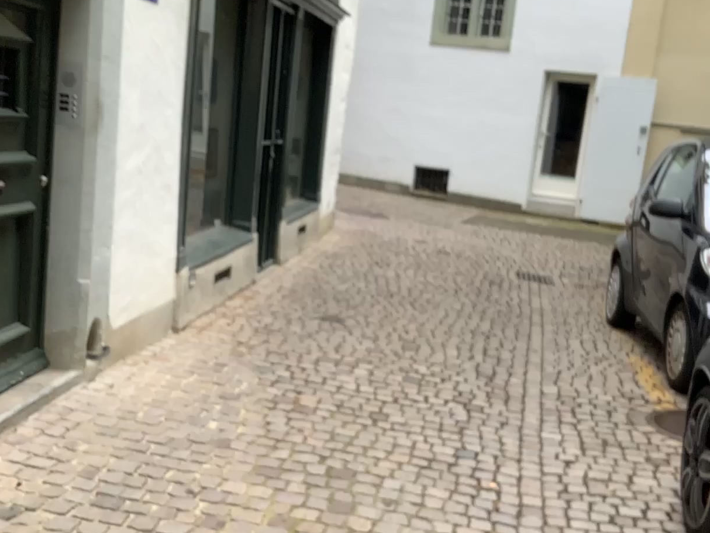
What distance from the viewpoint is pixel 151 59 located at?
4933mm

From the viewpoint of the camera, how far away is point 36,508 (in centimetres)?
306

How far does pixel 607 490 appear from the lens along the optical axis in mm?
3837

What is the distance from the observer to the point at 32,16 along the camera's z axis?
13.1 ft

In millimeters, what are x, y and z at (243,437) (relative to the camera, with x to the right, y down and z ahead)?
(-472, 722, 3955)

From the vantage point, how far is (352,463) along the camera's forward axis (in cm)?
382

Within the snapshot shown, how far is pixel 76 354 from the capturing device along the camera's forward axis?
4.49m

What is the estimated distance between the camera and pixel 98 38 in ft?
14.2

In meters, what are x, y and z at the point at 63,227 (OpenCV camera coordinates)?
(-1.32, -0.18, 4.30)

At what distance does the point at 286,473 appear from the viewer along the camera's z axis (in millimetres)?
3640

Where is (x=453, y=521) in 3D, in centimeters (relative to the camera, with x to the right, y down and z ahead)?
(36, 93, 339)

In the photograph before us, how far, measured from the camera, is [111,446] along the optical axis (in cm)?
366
